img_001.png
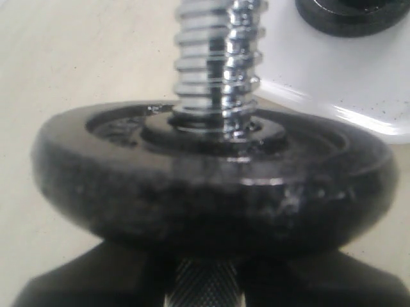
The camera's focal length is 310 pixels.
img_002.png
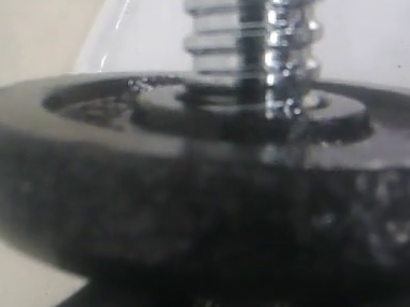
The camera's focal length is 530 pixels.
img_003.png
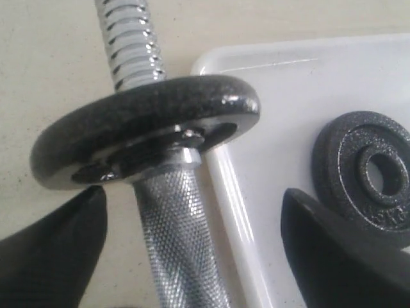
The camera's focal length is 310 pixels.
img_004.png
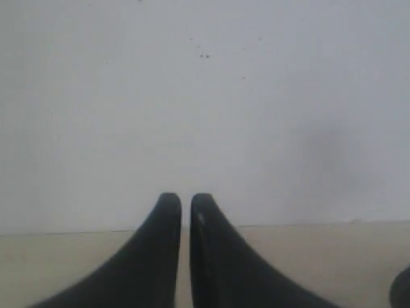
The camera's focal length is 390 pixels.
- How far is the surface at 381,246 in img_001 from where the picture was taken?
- 8.0 inches
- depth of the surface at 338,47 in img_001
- 10.3 inches
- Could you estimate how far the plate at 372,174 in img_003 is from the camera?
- 8.6 inches
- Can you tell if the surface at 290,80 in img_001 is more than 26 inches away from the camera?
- No
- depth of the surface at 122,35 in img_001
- 13.1 inches
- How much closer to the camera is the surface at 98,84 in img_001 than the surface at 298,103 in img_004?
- 14.2 inches
